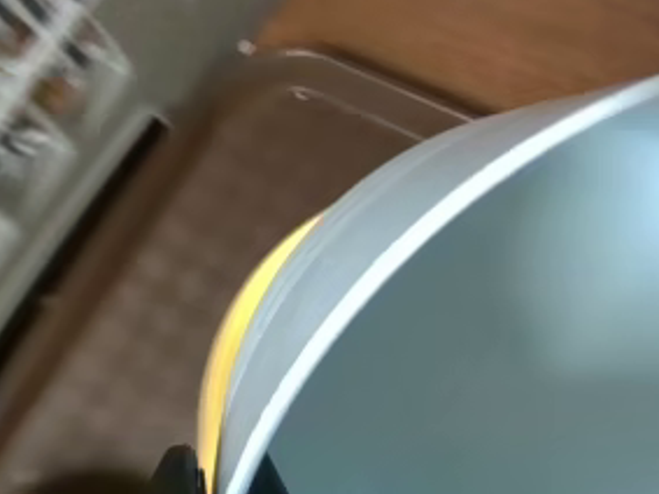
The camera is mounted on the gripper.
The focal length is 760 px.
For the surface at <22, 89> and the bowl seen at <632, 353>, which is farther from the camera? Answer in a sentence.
It's the surface at <22, 89>.
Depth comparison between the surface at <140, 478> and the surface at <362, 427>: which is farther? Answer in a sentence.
The surface at <140, 478> is the farther one.
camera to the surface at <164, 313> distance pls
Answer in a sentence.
I'd say 12.7 inches.
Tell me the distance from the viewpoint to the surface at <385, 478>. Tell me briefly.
Looks like 5.5 inches.
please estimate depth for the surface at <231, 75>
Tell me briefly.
About 13.6 inches from the camera.
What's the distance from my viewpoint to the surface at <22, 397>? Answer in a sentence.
Its depth is about 12.4 inches.
